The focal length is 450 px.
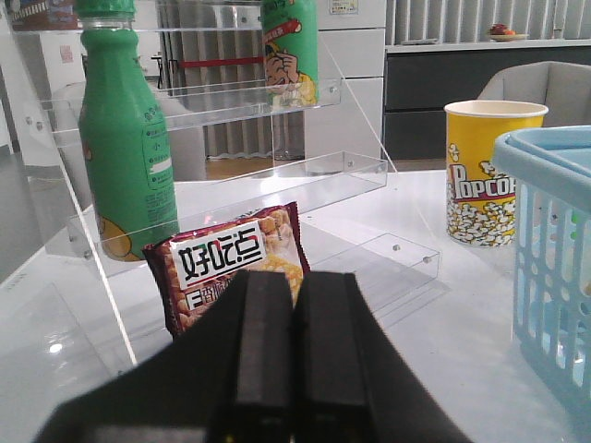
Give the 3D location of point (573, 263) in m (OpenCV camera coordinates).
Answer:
(0.184, 0.041, 0.302)

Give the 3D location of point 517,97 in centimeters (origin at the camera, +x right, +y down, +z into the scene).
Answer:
(74.5, -34.9, 153.6)

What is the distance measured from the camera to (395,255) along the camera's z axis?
583mm

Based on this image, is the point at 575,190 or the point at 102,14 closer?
the point at 575,190

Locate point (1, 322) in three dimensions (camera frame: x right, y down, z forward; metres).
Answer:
(-0.305, 0.126, 0.471)

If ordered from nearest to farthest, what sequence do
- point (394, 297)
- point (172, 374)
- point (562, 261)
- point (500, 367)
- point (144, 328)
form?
point (172, 374) → point (562, 261) → point (500, 367) → point (144, 328) → point (394, 297)

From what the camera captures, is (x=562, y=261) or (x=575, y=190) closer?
(x=575, y=190)

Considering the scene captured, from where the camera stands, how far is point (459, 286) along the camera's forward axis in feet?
1.657

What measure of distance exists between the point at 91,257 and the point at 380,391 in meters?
0.316

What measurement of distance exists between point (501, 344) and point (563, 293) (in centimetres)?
10.6

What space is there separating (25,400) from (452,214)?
1.681ft

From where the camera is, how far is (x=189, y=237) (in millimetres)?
353

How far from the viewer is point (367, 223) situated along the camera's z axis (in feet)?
2.254

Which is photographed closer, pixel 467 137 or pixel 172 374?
pixel 172 374

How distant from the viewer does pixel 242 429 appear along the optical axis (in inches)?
2.76

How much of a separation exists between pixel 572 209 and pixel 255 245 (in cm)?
23.2

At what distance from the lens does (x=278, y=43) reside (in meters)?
0.512

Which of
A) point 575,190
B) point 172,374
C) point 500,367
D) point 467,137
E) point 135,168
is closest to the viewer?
point 172,374

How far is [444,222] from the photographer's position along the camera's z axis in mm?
675

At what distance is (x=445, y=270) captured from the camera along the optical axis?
54.1cm

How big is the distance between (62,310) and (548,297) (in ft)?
1.539

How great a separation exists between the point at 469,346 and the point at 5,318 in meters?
0.466

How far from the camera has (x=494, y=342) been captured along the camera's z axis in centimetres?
41.2
